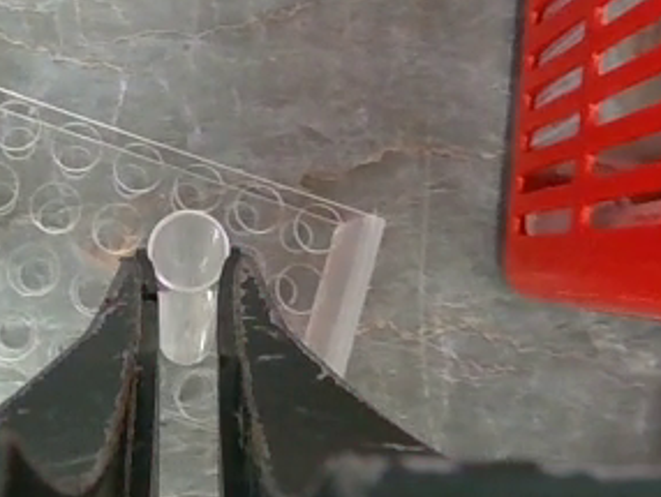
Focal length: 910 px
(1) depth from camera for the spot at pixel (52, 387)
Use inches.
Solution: 3.6
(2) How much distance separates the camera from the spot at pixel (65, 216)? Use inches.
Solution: 11.1
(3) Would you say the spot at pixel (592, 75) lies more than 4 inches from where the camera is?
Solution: Yes.
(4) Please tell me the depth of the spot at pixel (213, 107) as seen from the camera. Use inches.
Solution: 11.9
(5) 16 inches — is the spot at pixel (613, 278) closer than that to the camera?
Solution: Yes.
